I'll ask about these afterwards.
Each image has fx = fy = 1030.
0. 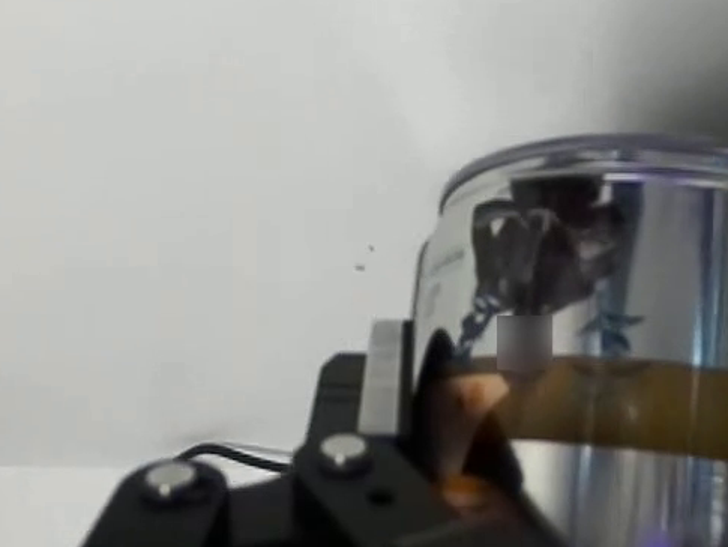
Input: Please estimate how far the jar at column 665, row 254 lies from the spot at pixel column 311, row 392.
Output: 18 inches
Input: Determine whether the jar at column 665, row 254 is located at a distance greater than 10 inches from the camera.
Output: no
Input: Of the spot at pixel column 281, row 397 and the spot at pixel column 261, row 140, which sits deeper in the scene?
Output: the spot at pixel column 281, row 397
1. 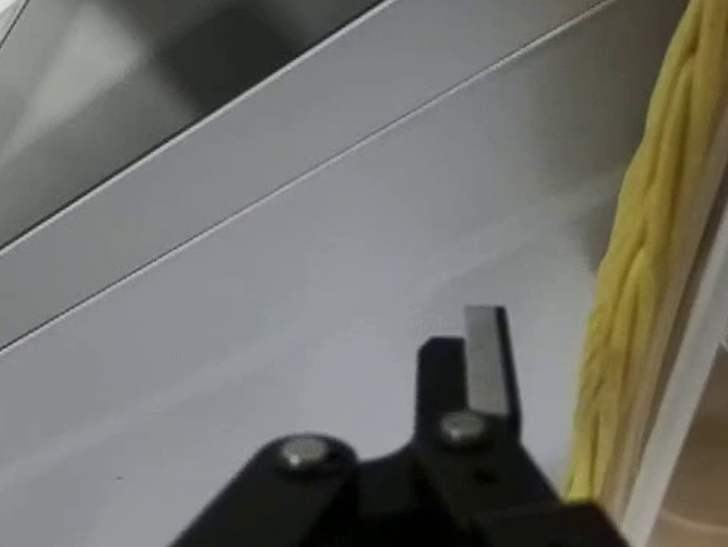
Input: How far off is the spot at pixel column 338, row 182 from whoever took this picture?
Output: 9 inches
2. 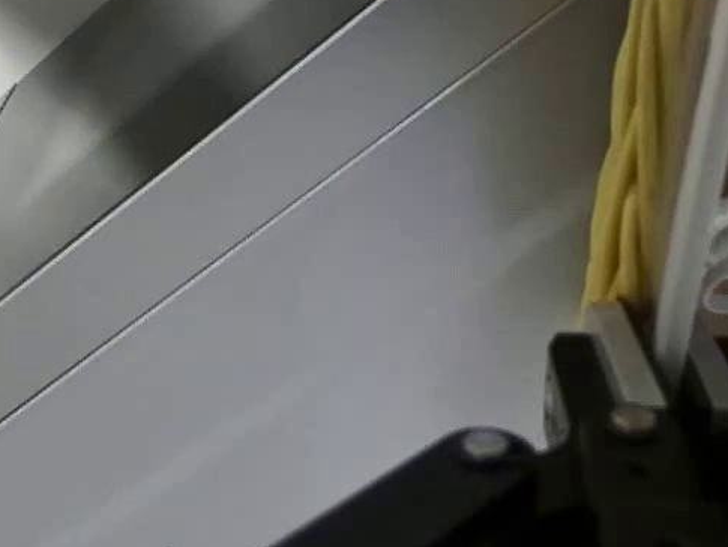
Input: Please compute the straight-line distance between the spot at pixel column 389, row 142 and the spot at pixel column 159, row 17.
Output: 6 inches
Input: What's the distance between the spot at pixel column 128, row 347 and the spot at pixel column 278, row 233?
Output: 2 inches
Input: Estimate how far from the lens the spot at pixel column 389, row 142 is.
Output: 9 inches
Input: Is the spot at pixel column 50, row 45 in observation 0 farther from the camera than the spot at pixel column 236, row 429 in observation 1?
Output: yes
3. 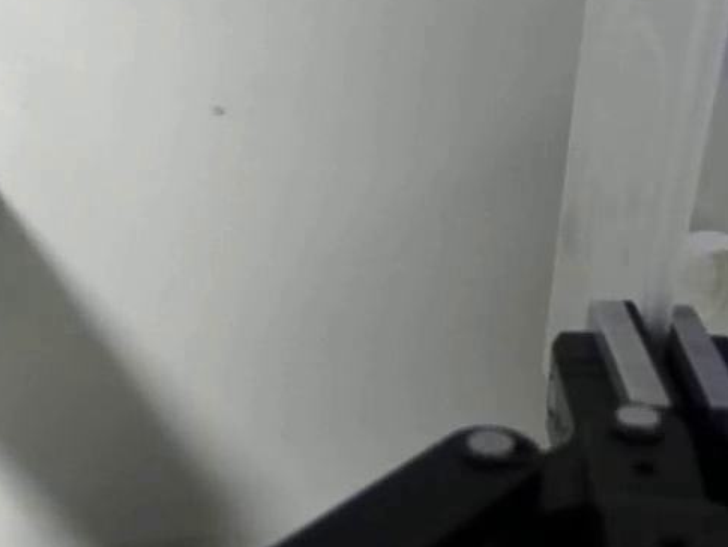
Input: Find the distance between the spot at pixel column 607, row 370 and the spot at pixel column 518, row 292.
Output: 6 inches
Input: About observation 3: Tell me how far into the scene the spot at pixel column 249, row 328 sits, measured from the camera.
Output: 12 inches
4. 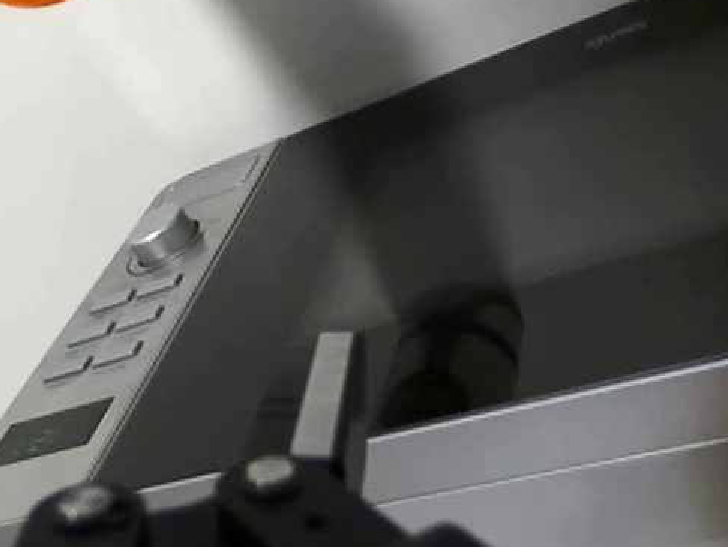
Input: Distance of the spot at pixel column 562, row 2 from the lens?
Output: 18 inches
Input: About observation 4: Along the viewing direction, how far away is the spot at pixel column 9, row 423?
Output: 16 inches
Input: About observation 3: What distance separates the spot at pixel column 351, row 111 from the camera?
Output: 10 inches
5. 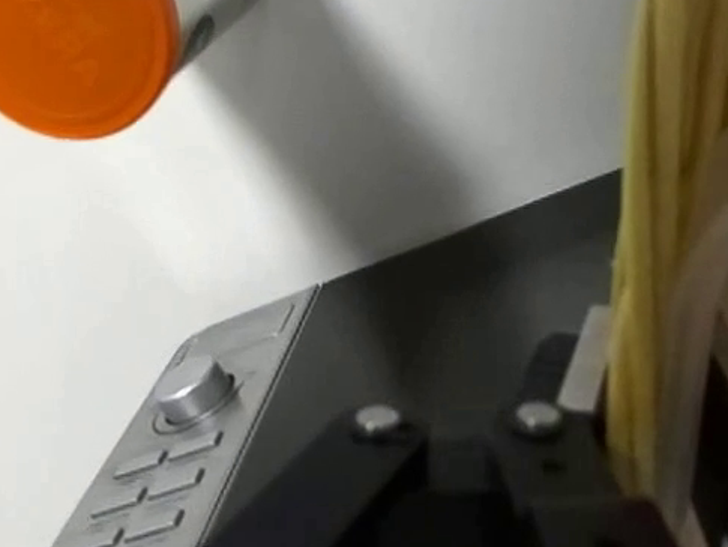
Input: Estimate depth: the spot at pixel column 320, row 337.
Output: 17 inches
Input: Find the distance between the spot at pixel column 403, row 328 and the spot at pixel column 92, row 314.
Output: 8 inches
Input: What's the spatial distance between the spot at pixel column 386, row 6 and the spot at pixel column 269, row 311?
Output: 6 inches
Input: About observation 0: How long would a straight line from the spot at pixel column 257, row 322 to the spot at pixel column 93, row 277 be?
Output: 3 inches
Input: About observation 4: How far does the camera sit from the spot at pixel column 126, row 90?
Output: 21 inches
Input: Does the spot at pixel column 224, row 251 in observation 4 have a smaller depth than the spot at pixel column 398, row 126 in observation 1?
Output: no
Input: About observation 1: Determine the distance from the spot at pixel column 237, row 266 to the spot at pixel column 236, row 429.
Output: 3 inches
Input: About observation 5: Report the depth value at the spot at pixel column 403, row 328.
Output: 16 inches
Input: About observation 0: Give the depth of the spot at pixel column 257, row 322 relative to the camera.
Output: 21 inches
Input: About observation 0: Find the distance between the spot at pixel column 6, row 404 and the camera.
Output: 27 inches
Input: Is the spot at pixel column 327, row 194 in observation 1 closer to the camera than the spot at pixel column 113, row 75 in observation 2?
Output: yes
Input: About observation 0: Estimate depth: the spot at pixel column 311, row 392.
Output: 23 inches
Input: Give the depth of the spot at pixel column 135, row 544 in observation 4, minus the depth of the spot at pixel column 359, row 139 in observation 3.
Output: -6 inches
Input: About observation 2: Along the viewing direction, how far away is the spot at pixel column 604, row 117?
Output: 9 inches
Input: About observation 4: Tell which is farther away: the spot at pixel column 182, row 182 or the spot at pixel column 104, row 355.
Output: the spot at pixel column 182, row 182
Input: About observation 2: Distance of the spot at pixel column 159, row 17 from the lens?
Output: 14 inches
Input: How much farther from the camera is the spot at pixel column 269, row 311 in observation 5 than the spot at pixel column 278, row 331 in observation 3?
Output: 7 inches
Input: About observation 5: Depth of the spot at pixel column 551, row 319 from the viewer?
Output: 14 inches
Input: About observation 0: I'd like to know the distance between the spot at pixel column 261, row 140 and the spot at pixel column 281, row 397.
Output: 10 inches
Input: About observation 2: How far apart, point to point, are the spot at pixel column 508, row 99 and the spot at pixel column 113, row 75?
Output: 6 inches
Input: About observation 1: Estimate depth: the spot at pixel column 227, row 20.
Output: 10 inches
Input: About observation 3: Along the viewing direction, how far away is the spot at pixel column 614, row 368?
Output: 6 inches
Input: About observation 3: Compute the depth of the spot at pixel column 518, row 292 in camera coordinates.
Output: 11 inches
